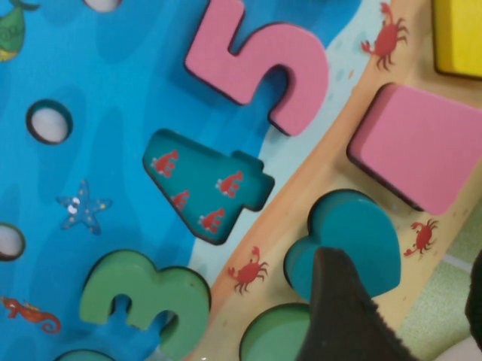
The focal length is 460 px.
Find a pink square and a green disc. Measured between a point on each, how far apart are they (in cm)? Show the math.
Pink square: at (418, 147), depth ≈ 13.0 cm
Green disc: at (274, 338), depth ≈ 14.3 cm
Difference in the image plane ≈ 7.0 cm
Depth difference = 14.3 - 13.0 = 1.3 cm
Distance = √(difference in the image plane² + depth difference²) = √(7.0² + 1.3²) = 7.1 cm
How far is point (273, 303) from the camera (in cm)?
14.6
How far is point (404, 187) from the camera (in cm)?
13.3
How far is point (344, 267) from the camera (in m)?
0.10
